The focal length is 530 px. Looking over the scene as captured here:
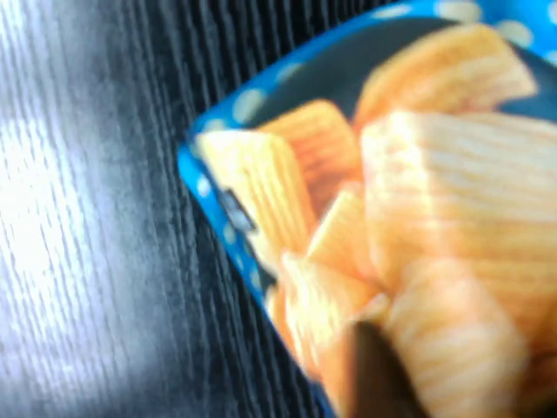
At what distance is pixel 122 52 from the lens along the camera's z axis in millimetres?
134

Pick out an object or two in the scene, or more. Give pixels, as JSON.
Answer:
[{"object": "bag", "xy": [408, 174]}]

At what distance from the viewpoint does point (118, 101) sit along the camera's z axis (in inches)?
5.38

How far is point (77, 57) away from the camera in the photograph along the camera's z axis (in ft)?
0.442
